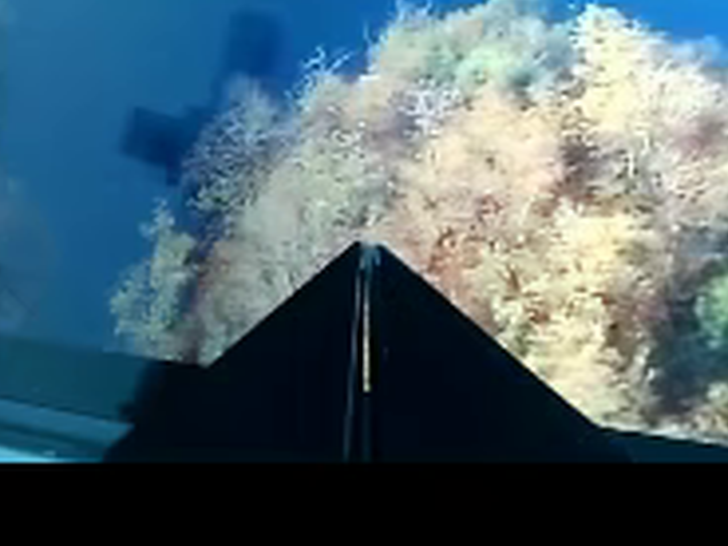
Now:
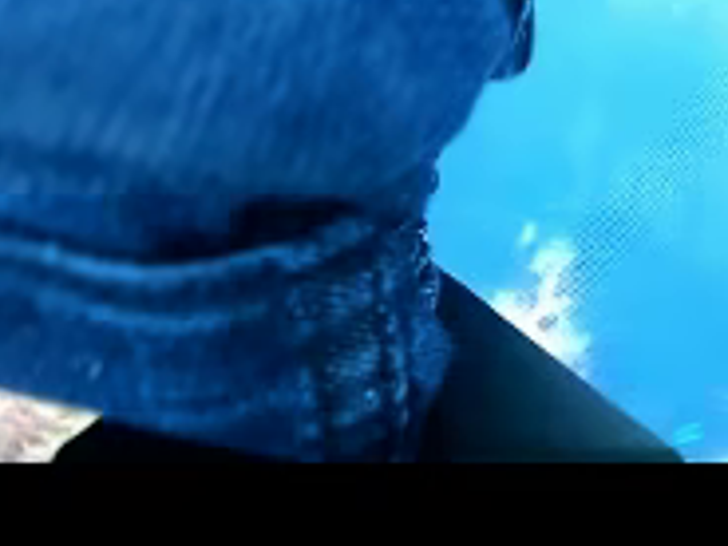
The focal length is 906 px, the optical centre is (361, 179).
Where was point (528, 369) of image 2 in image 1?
on the gripper
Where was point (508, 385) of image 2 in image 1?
on the gripper
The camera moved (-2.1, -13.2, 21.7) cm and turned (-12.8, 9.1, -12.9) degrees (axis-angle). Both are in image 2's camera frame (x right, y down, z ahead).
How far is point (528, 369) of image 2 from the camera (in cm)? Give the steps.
In image 1: it moves with the camera, so can't triangulate
Depth ≈ 11.3 cm
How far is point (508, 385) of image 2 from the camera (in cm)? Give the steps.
In image 1: it moves with the camera, so can't triangulate
Depth ≈ 10.8 cm
